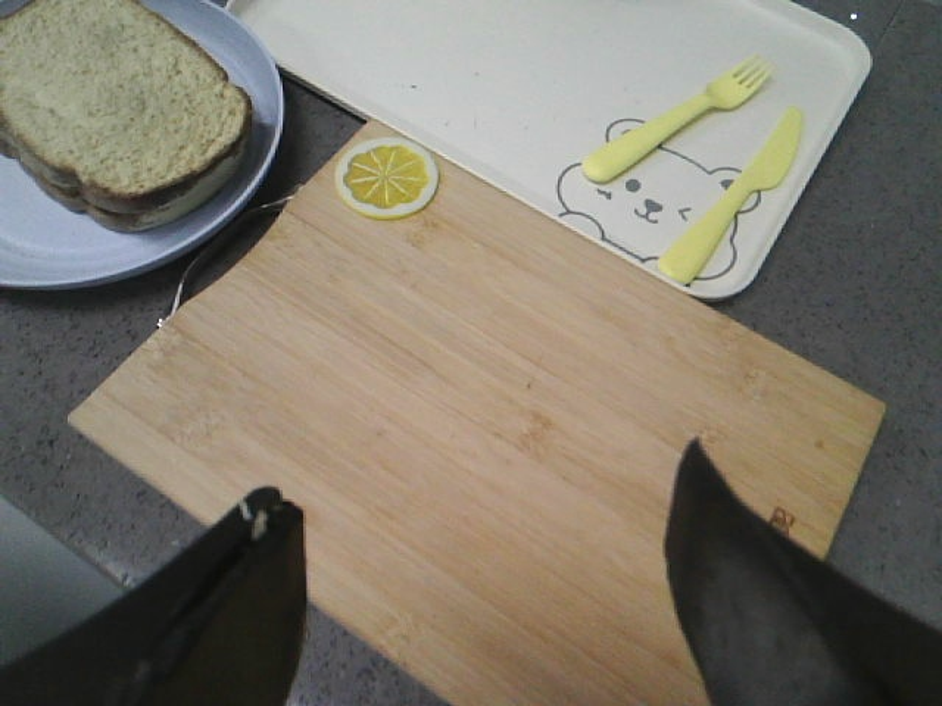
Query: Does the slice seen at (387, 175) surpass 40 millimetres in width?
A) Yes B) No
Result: A)
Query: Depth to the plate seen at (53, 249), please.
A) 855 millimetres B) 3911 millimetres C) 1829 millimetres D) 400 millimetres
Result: D)
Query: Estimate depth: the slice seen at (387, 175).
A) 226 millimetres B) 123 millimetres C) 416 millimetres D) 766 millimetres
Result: C)
